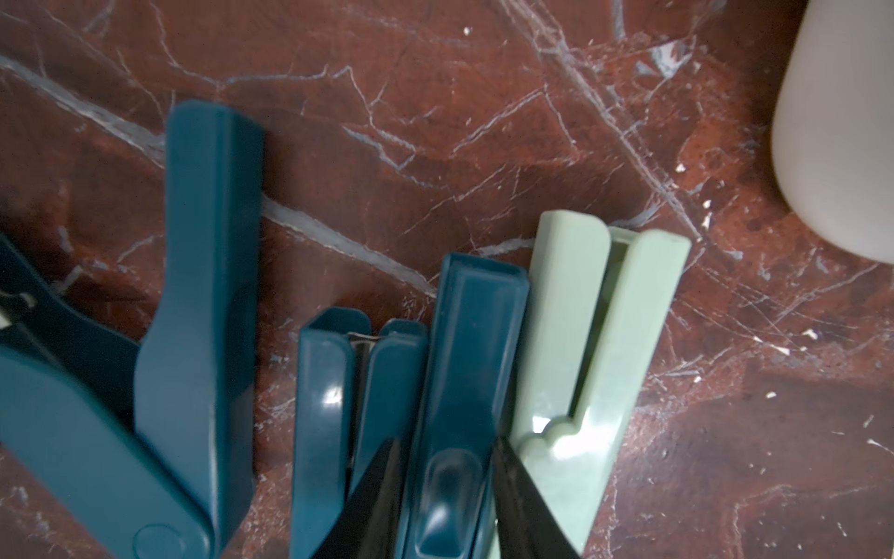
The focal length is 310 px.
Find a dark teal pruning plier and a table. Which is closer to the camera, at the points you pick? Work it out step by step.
Dark teal pruning plier: at (477, 338), depth ≈ 8.3 cm
Table: at (435, 145), depth ≈ 10.5 cm
Comparison: 8.3 < 10.5
Closer to the camera: dark teal pruning plier
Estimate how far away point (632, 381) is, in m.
0.092
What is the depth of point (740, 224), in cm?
11.0
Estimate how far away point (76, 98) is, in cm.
10.1
